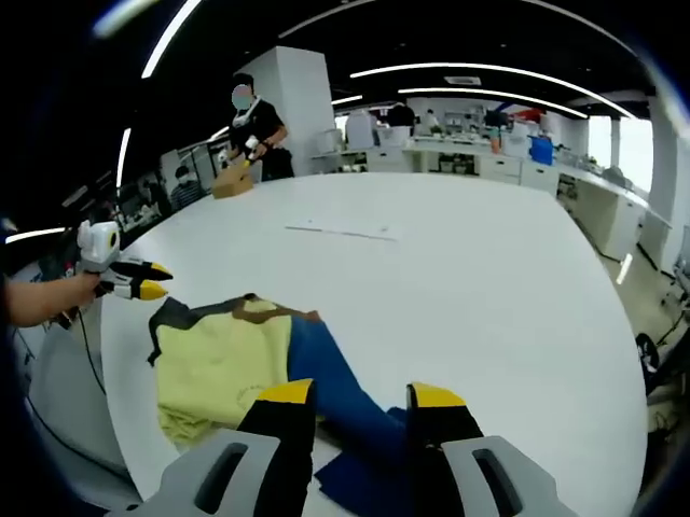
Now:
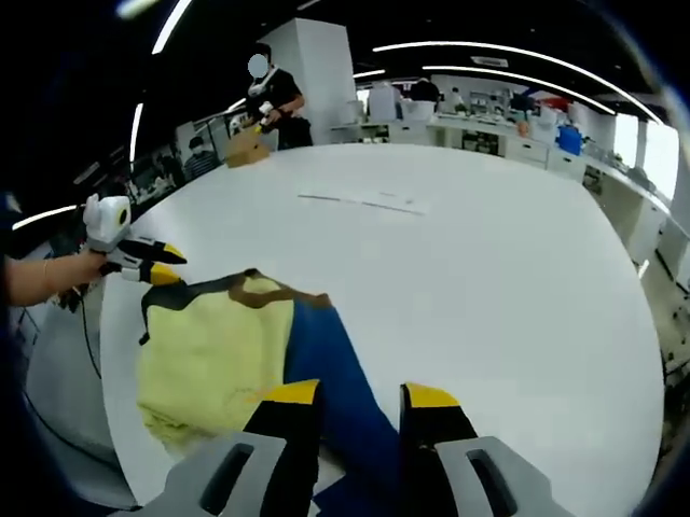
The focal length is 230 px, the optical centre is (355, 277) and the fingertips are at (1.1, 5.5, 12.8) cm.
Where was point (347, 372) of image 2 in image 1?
[339, 373]
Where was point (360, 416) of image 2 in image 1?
[356, 407]
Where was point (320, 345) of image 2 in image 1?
[314, 351]
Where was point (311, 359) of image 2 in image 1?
[307, 363]
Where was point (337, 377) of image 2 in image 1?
[331, 377]
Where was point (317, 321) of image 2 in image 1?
[310, 332]
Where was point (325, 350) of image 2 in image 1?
[318, 356]
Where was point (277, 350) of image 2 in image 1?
[280, 355]
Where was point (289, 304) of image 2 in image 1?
[287, 318]
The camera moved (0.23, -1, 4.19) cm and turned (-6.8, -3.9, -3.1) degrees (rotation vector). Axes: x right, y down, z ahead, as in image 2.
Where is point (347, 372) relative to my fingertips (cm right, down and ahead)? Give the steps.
Match in image 1: (339, 373)
Lens distortion: small
With the camera's turn undone = (339, 373) rotated by (6.8, 3.9, 3.1) degrees = (351, 342)
Shift in y = 342 − 372 = -30 px
Pixels from centre = 342 − 277 = 65 px
Depth = (focal length × move down − pixels from centre × move ahead) ÷ shift = (230 × (-1) − 65 × 4.19) ÷ (-30) = (-230 − 272.35) ÷ (-30) = -502.35 ÷ (-30) = 16.7 cm
Right of the camera ≈ -0.6 cm
Down from the camera ≈ 7.4 cm
Offset = (right, down, depth) − fingertips = (-0.6, 7.4, 16.7) − (1.1, 5.5, 12.8) = (-1.7, 1.9, 3.9) cm
Between the fingers? no
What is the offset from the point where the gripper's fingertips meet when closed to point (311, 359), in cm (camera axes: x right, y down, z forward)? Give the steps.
Match in image 1: (307, 363)
Lens distortion: too large to triangulate
Depth by eye ≈ 16.3 cm
Right of the camera ≈ -3.4 cm
Down from the camera ≈ 6.2 cm
Offset = (right, down, depth) − fingertips = (-3.4, 6.2, 16.3) − (1.1, 5.5, 12.8) = (-4.5, 0.7, 3.5) cm
Between the fingers? no
